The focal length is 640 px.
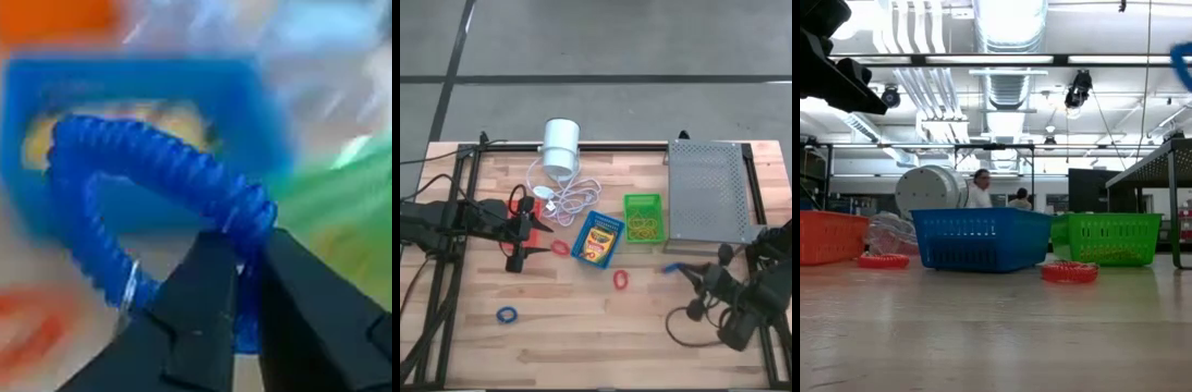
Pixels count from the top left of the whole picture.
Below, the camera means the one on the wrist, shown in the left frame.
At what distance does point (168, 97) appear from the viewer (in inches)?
16.05

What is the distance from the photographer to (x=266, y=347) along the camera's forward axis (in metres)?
0.093

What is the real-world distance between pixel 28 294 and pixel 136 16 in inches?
9.99

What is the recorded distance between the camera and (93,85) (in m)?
0.392

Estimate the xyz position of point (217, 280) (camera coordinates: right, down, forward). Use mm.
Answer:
(3, 11, 86)

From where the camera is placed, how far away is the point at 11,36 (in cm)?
48.9

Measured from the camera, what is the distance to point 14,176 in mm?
315

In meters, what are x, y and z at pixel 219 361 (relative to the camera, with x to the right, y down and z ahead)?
(0.002, 0.016, 0.065)

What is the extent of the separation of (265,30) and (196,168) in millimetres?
475

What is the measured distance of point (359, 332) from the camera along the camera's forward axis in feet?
0.234

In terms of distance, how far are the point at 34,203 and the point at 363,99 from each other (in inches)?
11.36

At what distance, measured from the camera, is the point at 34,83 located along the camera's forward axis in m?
0.382

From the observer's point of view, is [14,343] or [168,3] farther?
[168,3]

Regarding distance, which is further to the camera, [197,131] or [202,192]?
[197,131]

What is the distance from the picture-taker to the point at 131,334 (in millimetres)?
71

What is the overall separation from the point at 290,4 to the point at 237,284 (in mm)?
534

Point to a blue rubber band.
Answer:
[138, 192]

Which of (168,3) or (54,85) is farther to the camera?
(168,3)
